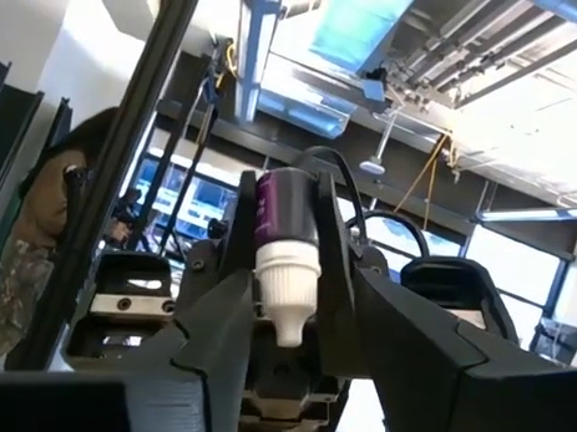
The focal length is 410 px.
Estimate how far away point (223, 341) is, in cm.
7.2
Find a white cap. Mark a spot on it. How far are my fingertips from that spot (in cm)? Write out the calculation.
Where the fingertips would meet: at (312, 290), depth ≈ 10.9 cm
White cap: at (288, 259), depth ≈ 10.8 cm
Forward = object depth − fingertip depth = 10.8 − 10.9 = -0.1 cm
Right of the fingertips ≈ -0.7 cm
Down from the fingertips ≈ -0.8 cm
Distance = √(forward² + right² + down²) = √((-0.1)² + (-0.7)² + (-0.8)²) = 1.1 cm
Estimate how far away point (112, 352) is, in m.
0.178
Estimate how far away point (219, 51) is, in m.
3.881
